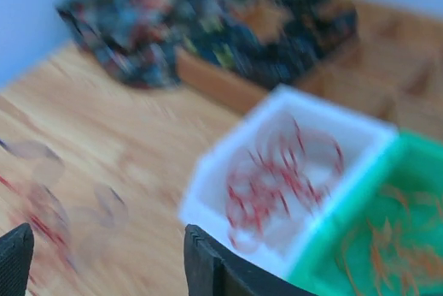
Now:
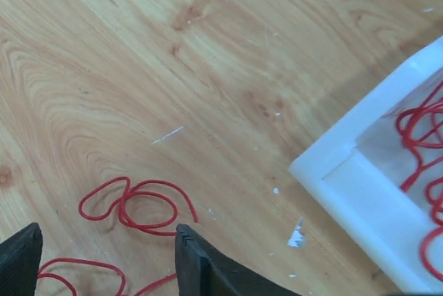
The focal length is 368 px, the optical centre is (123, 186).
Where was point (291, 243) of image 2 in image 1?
hidden
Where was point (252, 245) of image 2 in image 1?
[172, 265]
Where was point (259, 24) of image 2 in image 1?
[163, 157]
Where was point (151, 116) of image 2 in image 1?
[113, 213]
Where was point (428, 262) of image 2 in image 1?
[235, 245]
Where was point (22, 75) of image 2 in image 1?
[43, 206]
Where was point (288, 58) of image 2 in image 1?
[180, 171]
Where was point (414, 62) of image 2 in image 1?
[204, 165]
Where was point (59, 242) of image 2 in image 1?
[73, 284]
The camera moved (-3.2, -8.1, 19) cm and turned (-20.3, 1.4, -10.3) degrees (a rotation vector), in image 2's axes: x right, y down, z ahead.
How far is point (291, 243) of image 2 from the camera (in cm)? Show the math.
Match in image 1: hidden, so can't triangulate
Estimated depth ≈ 19.9 cm
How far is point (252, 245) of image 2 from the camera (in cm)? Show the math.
Match in image 1: (172, 265)
Lens distortion: small
With the camera's turn undone = (172, 265) rotated by (20.3, -1.4, 10.3) degrees = (159, 140)
Disparity in y = 140 - 245 = -105 px
Pixels from centre = 140 - 186 = -46 px
Depth = (focal length · move down - pixels from centre · move ahead) / disparity = (368 · (-8.1) - (-46) · 19) / (-105) = (-2980.8 - (-874)) / (-105) = -2106.8 / (-105) = 20.1 cm
